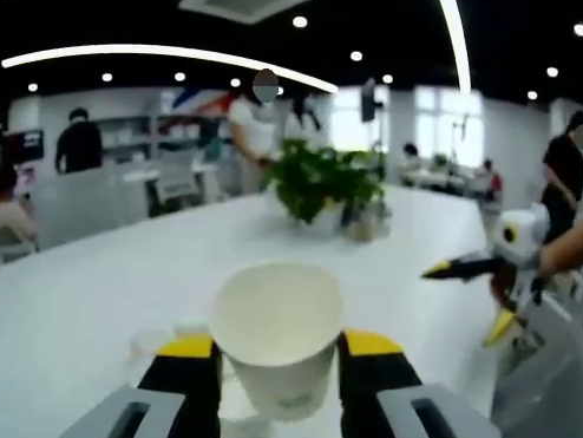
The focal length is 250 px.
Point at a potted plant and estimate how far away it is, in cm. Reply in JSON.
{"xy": [322, 184], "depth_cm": 69.9}
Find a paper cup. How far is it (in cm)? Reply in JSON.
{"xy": [275, 366], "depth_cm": 8.1}
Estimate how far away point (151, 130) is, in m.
4.445
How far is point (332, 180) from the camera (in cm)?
69.1
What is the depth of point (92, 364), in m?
0.280
